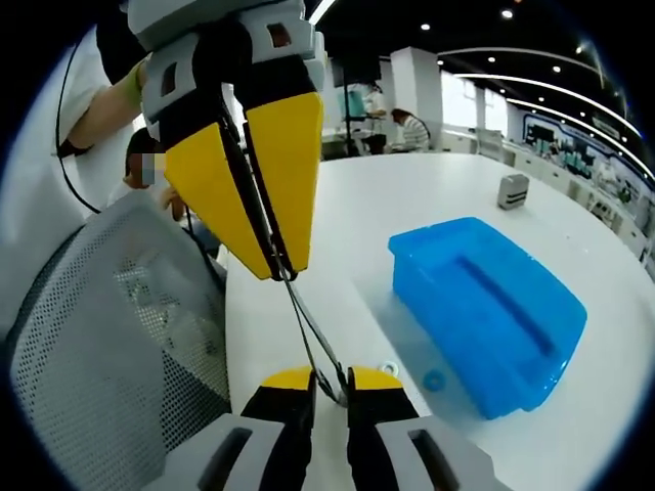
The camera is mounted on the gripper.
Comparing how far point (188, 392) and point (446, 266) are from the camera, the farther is point (446, 266).
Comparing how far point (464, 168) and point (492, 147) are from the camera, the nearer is point (464, 168).
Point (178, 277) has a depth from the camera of one hundred seventy-six millimetres.
